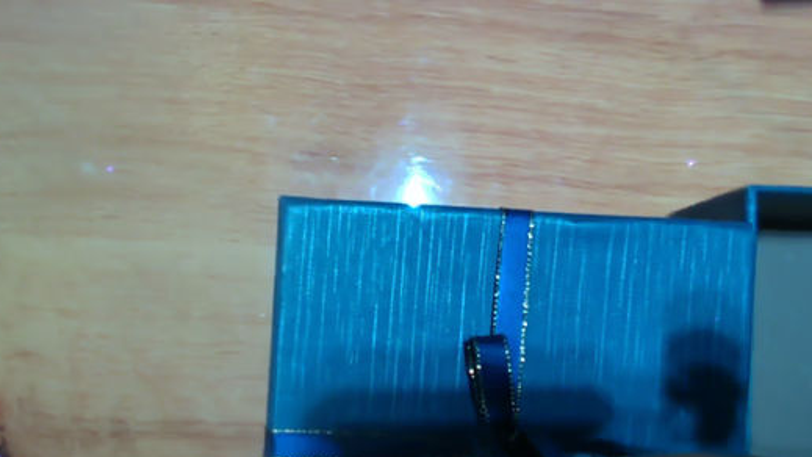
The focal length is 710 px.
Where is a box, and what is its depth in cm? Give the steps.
Position in the image: (612, 295)
Opposite edges: (273, 357), (748, 370)
Apparent size = sqrt((748 - 273)**2 + (370 - 357)**2) = 475 px
True size ~ 11.4 cm
Depth = focal length * true size / apparent size = 710 * 11.4 / 475 = 17.0 cm
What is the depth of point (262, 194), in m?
0.332
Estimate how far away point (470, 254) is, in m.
0.167
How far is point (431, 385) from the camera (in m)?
0.167
